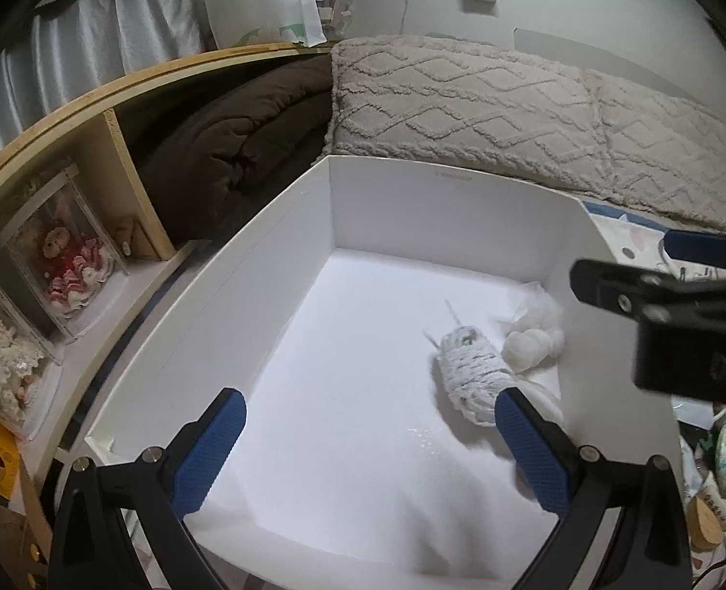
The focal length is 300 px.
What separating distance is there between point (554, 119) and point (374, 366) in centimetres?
64.4

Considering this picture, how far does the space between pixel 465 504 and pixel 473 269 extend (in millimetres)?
243

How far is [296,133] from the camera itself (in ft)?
1.608

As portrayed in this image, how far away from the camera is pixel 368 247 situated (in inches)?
13.49

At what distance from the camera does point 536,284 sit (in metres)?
0.301

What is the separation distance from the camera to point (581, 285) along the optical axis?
0.324ft

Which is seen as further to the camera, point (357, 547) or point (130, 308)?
point (130, 308)

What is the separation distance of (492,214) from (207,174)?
351 mm

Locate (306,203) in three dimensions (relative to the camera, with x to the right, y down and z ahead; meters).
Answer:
(-0.051, -0.083, 0.258)

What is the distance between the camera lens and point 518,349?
0.674 ft

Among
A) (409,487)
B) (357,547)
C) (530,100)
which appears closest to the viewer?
(357,547)

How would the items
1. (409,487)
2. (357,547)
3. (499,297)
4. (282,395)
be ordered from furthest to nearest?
(499,297), (282,395), (409,487), (357,547)

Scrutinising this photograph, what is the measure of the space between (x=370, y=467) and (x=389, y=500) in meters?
0.028

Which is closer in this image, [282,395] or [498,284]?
[282,395]

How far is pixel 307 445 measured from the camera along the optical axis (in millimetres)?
190

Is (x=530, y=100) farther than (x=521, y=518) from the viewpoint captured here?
Yes

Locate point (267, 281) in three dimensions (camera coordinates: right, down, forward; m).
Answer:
(-0.073, -0.011, 0.222)

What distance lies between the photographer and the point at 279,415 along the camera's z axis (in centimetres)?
20.6

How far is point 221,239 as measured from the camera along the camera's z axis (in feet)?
1.340

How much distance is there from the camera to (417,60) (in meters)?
0.499

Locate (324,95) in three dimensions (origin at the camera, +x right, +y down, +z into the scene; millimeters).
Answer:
(-86, -446, 555)

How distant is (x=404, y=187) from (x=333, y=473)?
25.8 centimetres

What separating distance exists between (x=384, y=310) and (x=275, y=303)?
0.102 m
